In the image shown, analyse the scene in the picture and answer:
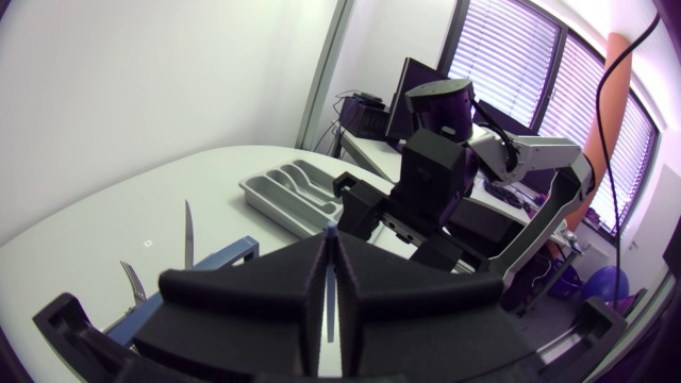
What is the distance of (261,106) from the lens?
40.62 inches

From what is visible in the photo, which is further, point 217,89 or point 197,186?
point 217,89

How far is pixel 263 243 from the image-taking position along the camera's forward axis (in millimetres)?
514

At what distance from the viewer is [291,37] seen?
3.205ft

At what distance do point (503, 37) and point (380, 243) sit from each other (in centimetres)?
233.5

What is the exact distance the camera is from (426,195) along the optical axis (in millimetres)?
181

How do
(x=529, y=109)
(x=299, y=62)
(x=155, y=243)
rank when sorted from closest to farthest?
(x=155, y=243) < (x=299, y=62) < (x=529, y=109)

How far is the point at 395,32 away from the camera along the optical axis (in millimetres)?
1814

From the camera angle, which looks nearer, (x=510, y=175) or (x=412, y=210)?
(x=412, y=210)

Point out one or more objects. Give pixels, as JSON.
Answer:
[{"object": "fork", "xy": [132, 281]}, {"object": "knife", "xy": [187, 234]}]

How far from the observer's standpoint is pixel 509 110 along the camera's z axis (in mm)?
1841

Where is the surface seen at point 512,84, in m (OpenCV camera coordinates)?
(1.767, -0.865, 1.733)

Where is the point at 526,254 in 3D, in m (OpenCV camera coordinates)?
(0.350, 0.145, 0.307)

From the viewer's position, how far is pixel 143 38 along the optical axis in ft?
1.330

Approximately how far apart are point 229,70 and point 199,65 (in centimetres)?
14.2

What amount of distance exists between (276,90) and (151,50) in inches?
26.23

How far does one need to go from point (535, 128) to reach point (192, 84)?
8.956 ft

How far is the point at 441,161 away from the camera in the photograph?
0.498 ft
